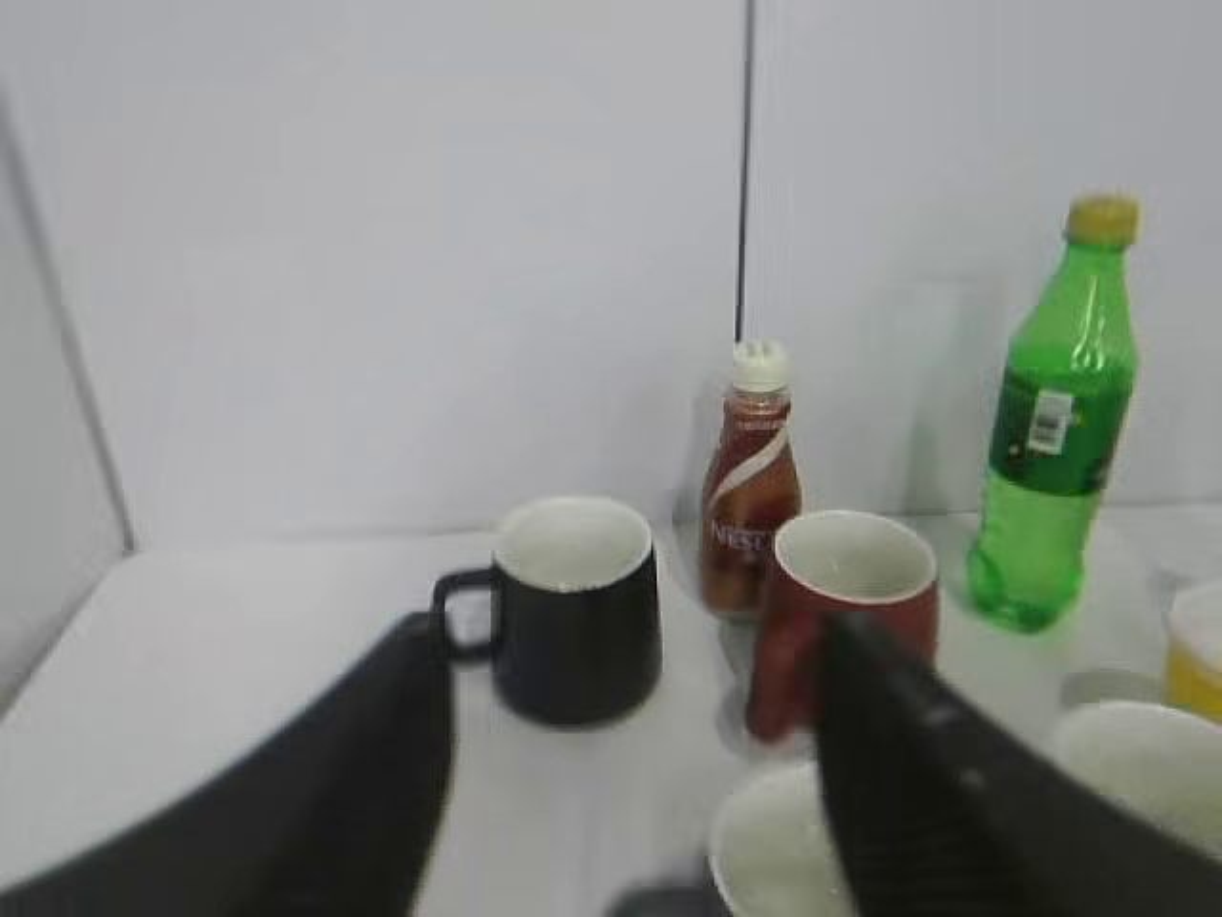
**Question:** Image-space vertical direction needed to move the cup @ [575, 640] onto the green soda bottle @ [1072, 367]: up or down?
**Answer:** up

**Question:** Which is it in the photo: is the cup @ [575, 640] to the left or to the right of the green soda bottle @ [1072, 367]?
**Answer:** left

